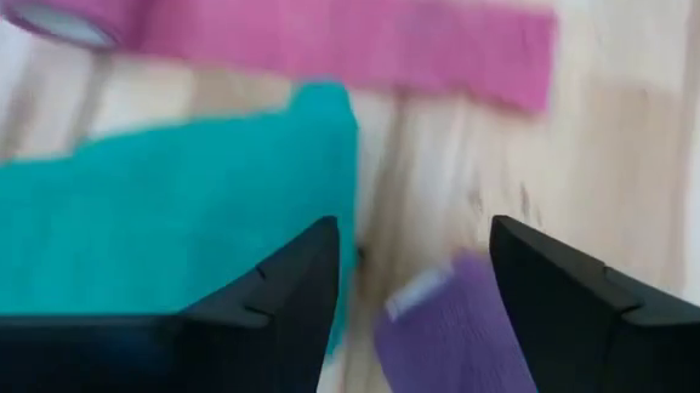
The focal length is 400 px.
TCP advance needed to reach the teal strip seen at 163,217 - 2.2 in
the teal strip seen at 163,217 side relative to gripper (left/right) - left
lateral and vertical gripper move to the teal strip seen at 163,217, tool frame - left by 4.1 in, down by 0.9 in
